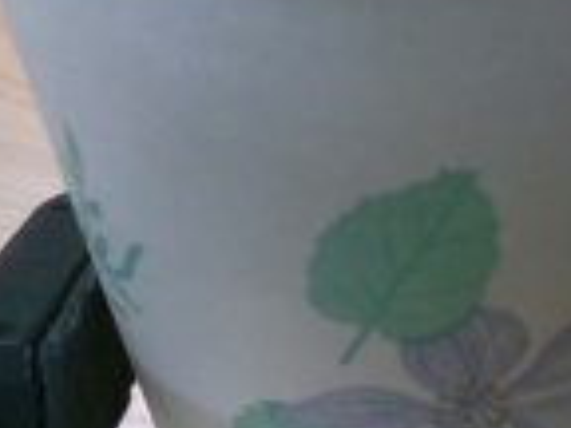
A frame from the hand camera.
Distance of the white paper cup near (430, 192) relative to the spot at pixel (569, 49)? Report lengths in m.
about 0.01 m

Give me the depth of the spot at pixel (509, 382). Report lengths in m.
about 0.06 m

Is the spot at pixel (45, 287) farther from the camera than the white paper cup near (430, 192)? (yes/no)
yes

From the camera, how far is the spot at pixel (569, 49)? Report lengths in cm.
about 4 cm

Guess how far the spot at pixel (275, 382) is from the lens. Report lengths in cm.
about 6 cm

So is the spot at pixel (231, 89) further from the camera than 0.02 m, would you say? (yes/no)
yes

